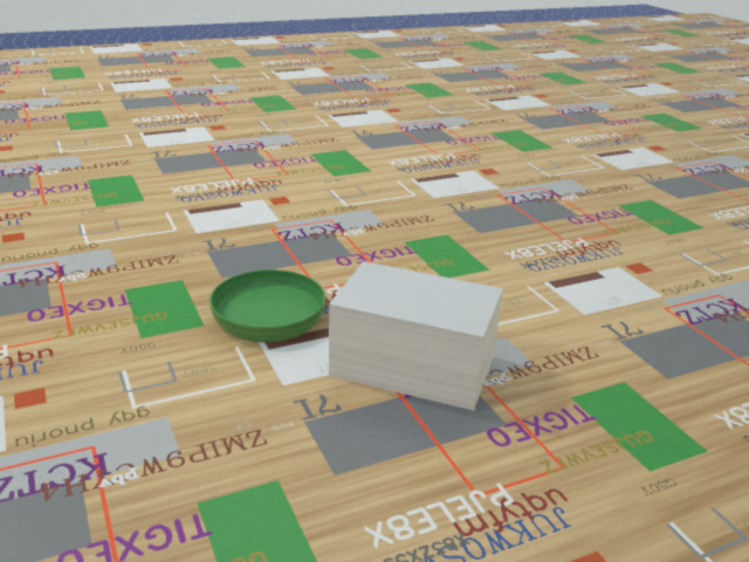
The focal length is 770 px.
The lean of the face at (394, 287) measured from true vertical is 90°.
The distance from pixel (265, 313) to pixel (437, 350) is 12 cm.
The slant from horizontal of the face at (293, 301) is 0°.
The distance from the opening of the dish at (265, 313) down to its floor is 1 cm.
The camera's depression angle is 29°.
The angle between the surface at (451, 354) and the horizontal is 90°.
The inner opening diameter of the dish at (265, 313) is 6 cm.
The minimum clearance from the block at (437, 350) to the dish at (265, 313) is 2 cm.
